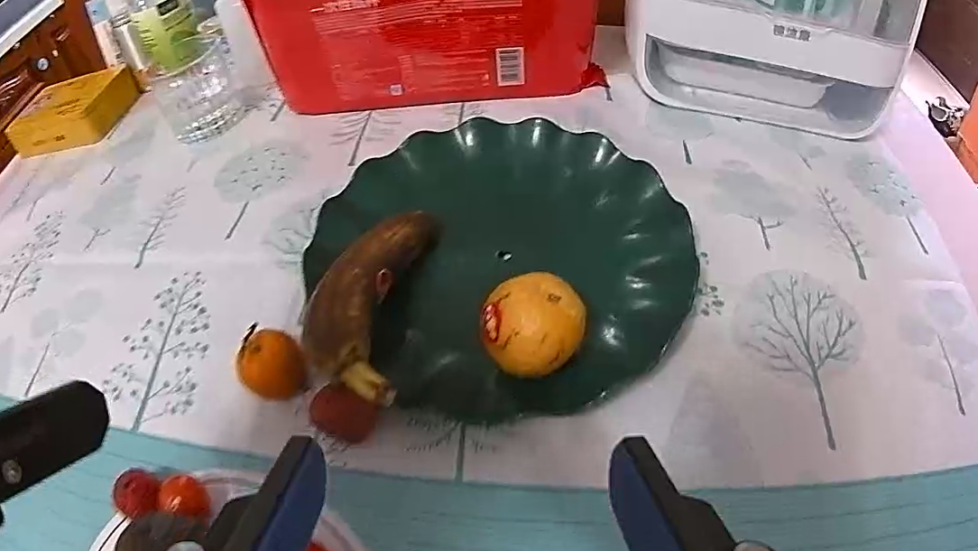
If the photo is flipped horizontally, on which side of the small yellow citrus near <532, 317> would the cherry tomato near <181, 497> appear: left or right?
=> Right
Which direction, right or left as seen in the image, should the small yellow citrus near <532, 317> be nudged to get it farther from the cherry tomato near <181, 497>?
=> Right
Which of the small yellow citrus near <532, 317> or the cherry tomato near <181, 497> leaves more empty space between itself and the top of the image?
=> The cherry tomato
